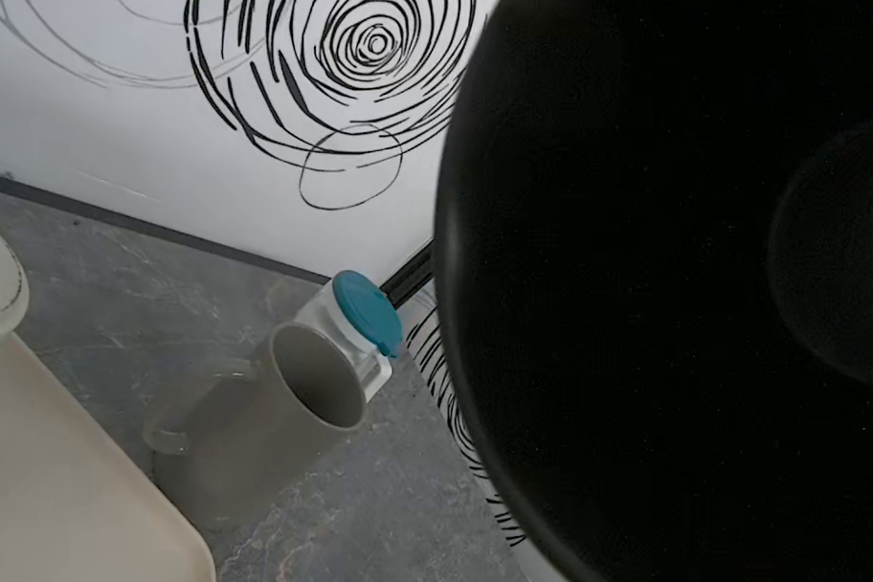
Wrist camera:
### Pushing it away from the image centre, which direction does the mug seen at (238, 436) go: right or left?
left

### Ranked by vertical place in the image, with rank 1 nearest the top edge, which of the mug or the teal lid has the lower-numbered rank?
the teal lid

